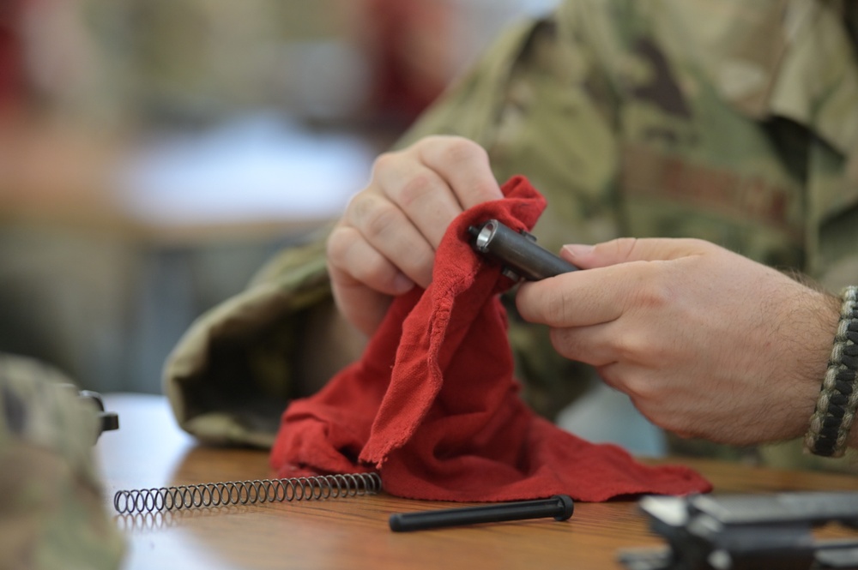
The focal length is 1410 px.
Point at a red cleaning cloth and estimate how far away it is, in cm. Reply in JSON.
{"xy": [456, 396], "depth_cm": 67.3}
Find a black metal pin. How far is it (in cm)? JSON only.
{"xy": [484, 513], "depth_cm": 58.5}
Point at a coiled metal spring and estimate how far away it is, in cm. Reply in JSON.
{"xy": [244, 494], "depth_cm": 65.1}
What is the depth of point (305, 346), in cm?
87.5
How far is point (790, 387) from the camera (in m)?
0.68
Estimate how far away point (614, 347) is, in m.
0.67
